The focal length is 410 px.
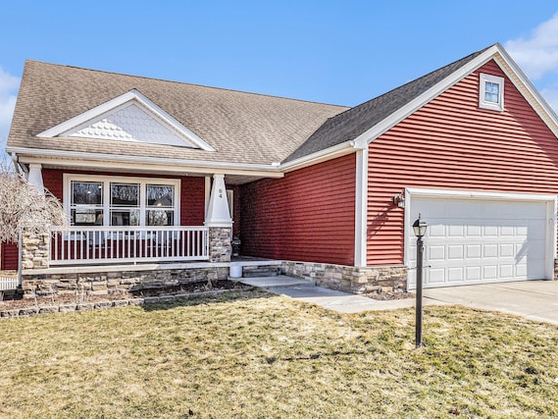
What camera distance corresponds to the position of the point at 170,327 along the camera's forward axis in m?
6.44

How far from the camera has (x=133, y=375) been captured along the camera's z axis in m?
4.58

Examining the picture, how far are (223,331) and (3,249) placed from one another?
10.6 meters

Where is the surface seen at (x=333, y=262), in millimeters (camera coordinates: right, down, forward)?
(1298, 1249, 9660)

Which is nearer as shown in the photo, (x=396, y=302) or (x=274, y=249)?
(x=396, y=302)

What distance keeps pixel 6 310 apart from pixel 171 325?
3283 millimetres

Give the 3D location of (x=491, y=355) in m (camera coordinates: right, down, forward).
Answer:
(2.60, 1.78, 4.95)

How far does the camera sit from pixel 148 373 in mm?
4625

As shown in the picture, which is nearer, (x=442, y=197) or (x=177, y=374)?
(x=177, y=374)

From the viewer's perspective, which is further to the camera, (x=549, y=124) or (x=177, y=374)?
(x=549, y=124)

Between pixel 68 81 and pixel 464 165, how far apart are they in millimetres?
12190

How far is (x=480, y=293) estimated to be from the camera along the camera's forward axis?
887cm

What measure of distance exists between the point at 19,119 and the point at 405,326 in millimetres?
10073

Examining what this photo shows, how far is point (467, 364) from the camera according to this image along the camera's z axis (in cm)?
471

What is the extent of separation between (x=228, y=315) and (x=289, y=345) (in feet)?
6.08

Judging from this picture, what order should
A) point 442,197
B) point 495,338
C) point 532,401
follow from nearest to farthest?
point 532,401 → point 495,338 → point 442,197

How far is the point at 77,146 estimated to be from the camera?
32.1 feet

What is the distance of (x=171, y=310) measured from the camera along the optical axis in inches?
295

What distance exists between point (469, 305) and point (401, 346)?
3.05 meters

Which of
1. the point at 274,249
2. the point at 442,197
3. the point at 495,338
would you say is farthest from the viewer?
the point at 274,249

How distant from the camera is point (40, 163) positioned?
30.6 ft

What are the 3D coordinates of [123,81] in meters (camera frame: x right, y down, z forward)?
(-5.45, -4.46, 14.49)

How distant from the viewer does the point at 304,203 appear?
11.0 meters
